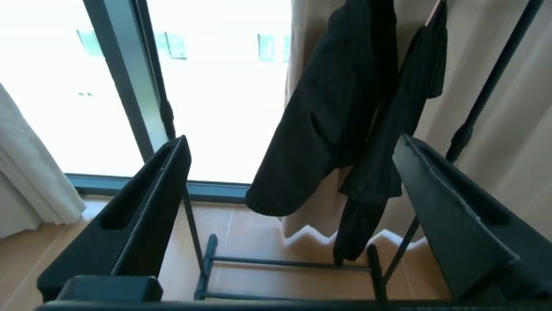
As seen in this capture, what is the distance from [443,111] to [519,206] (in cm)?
53.8

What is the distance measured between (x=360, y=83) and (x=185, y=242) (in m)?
1.20

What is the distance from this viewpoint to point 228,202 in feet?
5.07

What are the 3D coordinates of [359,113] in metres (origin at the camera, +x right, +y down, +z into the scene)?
(0.171, -0.084, 0.554)

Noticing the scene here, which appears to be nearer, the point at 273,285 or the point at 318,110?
the point at 318,110

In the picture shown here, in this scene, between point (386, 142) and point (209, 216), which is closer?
point (386, 142)

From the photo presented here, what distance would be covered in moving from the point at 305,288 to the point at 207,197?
0.70 meters

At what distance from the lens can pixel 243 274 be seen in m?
1.26

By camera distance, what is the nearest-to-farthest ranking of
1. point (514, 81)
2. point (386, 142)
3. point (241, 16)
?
point (386, 142) → point (514, 81) → point (241, 16)

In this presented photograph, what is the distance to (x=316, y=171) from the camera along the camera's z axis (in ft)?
1.98

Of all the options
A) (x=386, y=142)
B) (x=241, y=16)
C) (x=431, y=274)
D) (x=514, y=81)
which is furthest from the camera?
(x=431, y=274)

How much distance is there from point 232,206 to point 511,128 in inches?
49.94

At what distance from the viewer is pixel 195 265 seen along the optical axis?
4.227ft

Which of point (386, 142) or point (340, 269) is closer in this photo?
point (386, 142)

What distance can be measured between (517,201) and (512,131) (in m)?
0.32

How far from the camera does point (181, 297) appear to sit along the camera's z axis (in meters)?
1.17

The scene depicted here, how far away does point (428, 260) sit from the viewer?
4.413 feet

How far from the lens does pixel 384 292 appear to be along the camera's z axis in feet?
3.95

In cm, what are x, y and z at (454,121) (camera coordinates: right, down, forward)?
(58.4, -11.1, 88.9)

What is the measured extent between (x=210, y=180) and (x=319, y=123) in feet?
3.72

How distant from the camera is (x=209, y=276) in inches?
49.11

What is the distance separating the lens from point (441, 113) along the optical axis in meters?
0.88

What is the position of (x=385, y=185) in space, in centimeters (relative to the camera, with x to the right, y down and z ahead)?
(21.5, 5.7, 53.0)
